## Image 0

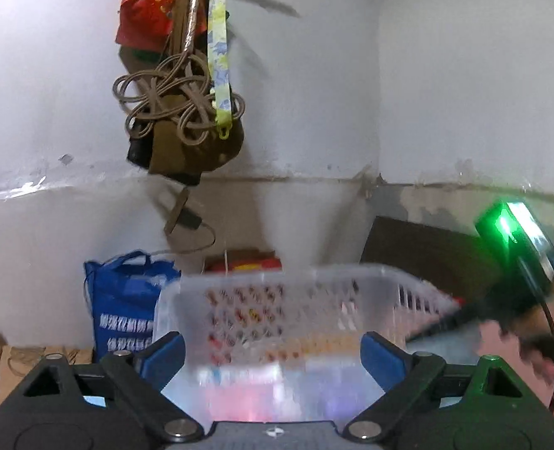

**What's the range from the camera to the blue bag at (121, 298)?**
677 mm

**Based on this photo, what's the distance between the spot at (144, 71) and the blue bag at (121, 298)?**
537 mm

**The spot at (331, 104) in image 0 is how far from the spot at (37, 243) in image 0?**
1097 mm

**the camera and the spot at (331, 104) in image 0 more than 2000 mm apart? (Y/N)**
N

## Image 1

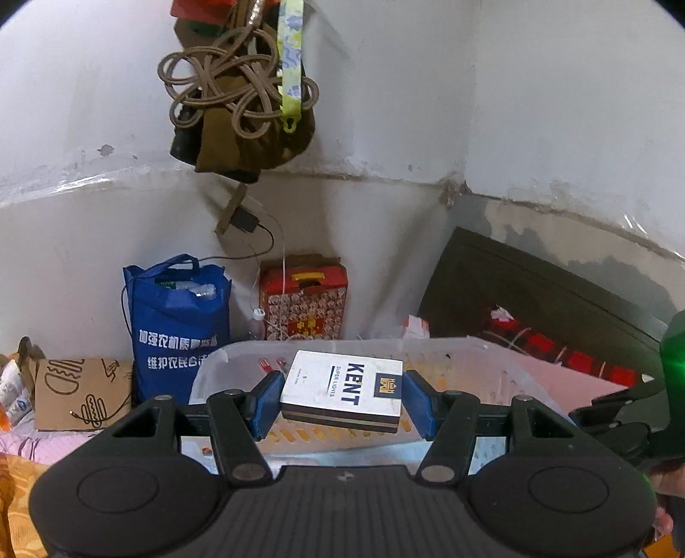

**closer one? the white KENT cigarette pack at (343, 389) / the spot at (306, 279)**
the white KENT cigarette pack at (343, 389)

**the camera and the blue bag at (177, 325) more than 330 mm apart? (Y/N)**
Y

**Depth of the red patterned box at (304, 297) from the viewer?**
912 mm

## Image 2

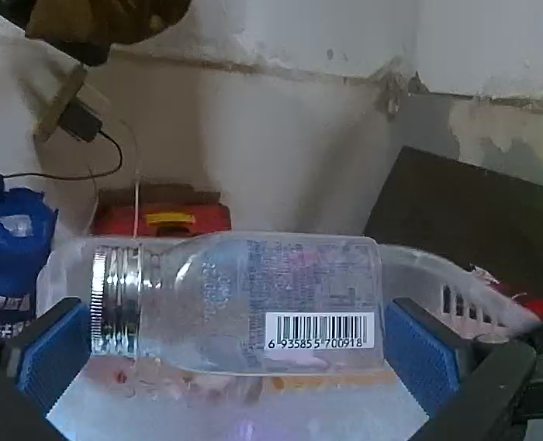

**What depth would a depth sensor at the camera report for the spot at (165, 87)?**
1013 mm

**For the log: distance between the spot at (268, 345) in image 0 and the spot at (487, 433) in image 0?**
323 mm

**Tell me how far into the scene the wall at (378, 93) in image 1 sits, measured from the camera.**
805 mm

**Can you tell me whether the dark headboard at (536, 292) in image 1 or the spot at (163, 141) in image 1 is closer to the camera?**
the spot at (163, 141) in image 1

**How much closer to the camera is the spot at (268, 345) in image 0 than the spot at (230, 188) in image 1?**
363 mm

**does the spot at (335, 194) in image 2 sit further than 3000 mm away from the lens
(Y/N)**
N

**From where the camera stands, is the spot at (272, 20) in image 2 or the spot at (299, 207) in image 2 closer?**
the spot at (272, 20) in image 2

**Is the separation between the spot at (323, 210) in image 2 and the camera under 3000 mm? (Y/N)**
Y

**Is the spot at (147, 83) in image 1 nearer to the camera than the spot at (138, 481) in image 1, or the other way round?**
the spot at (138, 481) in image 1

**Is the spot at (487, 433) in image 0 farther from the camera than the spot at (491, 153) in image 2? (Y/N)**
N

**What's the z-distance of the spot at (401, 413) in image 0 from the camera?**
59 mm

